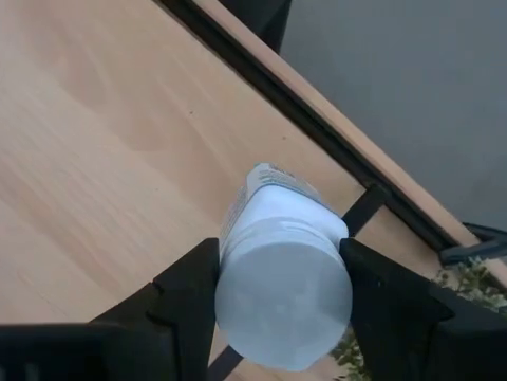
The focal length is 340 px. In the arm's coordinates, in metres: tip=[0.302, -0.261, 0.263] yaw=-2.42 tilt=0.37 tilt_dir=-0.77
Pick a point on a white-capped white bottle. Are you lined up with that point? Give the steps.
White-capped white bottle: pixel (283, 277)
Going straight down, the gripper lands at: (283, 250)
Offset right in the picture ≈ 0.000 m
Offset up in the picture ≈ -0.004 m
Picture right, in the arm's axes = (cos(yaw), sin(yaw)) = (cos(-2.42), sin(-2.42)) = (-0.751, -0.661)
Picture up, in the arm's axes = (-sin(yaw), cos(yaw)) = (0.661, -0.751)
Move = offset right × picture right + offset up × picture up = 0.000 × (-0.751, -0.661) + (-0.004) × (0.661, -0.751) = (-0.003, 0.003) m
New position = tip + move = (0.302, -0.261) + (-0.003, 0.003) = (0.299, -0.258) m
Length of the move = √((-0.003)² + 0.003²) = 0.004 m
Lined up (within 0.02 m)? 0.004 < 0.02, so yes
